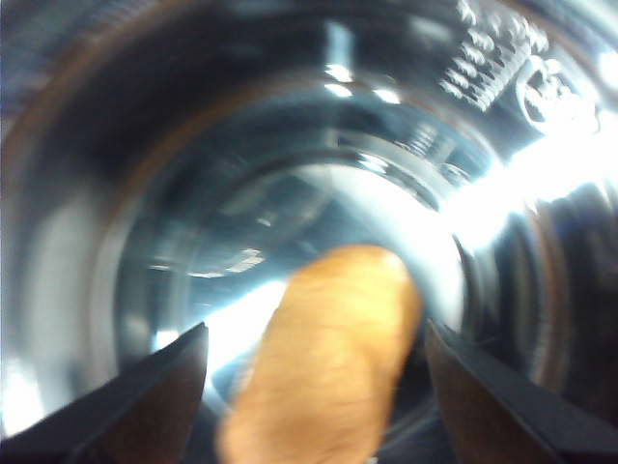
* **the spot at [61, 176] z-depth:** 15.8 cm
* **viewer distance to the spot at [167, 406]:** 9.5 cm
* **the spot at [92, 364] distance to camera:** 18.0 cm
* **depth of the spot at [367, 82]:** 17.7 cm
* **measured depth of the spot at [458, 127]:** 17.1 cm
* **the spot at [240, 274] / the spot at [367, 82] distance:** 10.5 cm
